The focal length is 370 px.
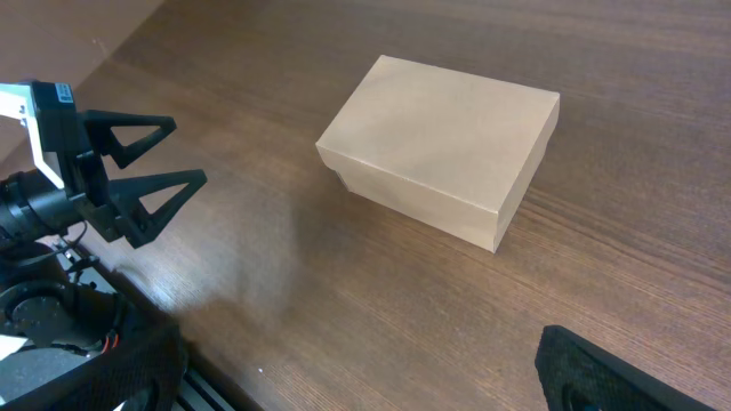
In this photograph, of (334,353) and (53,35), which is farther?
(53,35)

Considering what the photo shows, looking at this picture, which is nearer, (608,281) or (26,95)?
(26,95)

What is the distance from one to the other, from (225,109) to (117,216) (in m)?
0.36

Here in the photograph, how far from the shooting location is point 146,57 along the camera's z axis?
78.5 cm

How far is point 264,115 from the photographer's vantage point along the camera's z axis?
1.934ft

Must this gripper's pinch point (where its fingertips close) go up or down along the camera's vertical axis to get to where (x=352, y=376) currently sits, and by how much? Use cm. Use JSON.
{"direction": "down", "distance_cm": 13.7}

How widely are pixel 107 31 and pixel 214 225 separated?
2.123 feet

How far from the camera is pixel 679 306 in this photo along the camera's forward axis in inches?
12.59

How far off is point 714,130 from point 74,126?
60.4 cm

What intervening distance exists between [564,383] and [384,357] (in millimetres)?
309

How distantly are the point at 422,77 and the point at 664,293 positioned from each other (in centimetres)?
30.5

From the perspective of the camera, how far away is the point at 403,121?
0.37 meters

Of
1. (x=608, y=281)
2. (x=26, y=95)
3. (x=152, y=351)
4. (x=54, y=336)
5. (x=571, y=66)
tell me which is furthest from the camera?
(x=571, y=66)

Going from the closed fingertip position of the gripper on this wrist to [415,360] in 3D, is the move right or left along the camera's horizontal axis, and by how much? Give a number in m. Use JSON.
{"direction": "right", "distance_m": 0.052}

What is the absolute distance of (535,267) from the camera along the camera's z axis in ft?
1.21

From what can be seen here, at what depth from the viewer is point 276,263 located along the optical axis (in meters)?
0.46

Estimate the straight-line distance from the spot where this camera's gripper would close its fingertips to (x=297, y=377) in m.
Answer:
0.33

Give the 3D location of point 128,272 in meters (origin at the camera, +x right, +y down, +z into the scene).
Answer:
(-0.329, 0.096, 0.517)

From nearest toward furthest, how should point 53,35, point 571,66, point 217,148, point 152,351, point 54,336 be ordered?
point 152,351
point 54,336
point 571,66
point 217,148
point 53,35

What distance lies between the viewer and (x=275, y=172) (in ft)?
1.72

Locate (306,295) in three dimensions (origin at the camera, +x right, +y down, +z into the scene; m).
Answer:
(-0.063, 0.104, 0.425)

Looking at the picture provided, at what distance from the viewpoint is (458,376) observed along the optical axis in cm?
34.3

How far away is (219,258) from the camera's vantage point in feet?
1.58

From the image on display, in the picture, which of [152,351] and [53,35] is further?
[53,35]

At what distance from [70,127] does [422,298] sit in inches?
13.75

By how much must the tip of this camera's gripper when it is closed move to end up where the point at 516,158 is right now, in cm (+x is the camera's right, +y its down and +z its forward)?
(13.3, -7.4, 22.2)

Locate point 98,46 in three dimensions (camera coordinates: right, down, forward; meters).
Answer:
(-0.594, -0.356, 0.828)
